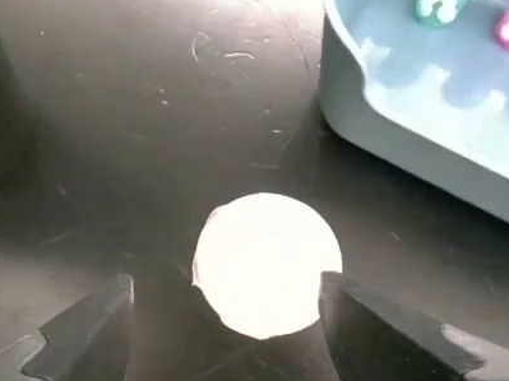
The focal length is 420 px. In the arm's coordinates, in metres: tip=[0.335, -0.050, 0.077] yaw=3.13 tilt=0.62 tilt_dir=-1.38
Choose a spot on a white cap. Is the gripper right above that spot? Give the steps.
White cap: pixel (265, 264)
Where the gripper would land: (237, 301)
Offset right in the picture ≈ 0.009 m
Offset up in the picture ≈ 0.012 m
Picture right, in the arm's axes = (cos(yaw), sin(yaw)) = (cos(3.13), sin(3.13)) = (-1.000, 0.012)
Picture up, in the arm's axes = (-sin(yaw), cos(yaw)) = (-0.012, -1.000)
Move = offset right * picture right + offset up * picture up = 0.009 * (-1.000, 0.012) + 0.012 * (-0.012, -1.000) = (-0.009, -0.012) m
Goal = tip + move = (0.335, -0.050) + (-0.009, -0.012) = (0.326, -0.062) m
Distance to move = sqrt((-0.009)^2 + (-0.012)^2) = 0.015 m
Lined up (within 0.02 m)? 0.015 < 0.02, so yes
